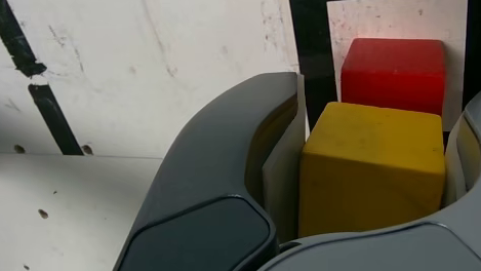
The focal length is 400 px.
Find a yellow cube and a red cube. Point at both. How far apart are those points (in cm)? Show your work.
Yellow cube: at (351, 184), depth: about 10.9 cm
Red cube: at (392, 73), depth: about 15.2 cm
Gap across the image: about 4.2 cm
Depth gap = 15.2 - 10.9 = 4.3 cm
Straight-line distance = sqrt(gap across the image^2 + depth gap^2) = sqrt(4.2^2 + 4.3^2) = 6.0 cm
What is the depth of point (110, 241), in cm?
34.3
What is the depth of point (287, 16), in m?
0.197
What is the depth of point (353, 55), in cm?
17.2
